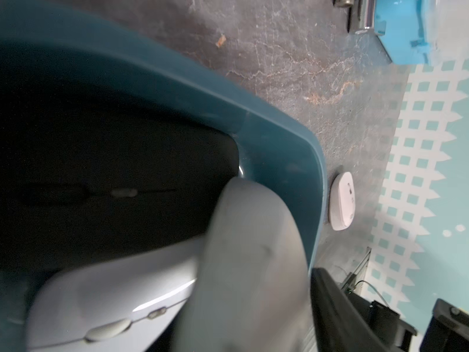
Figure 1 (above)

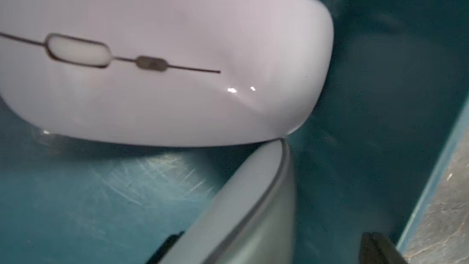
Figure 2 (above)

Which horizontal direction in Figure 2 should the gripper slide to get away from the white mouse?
right
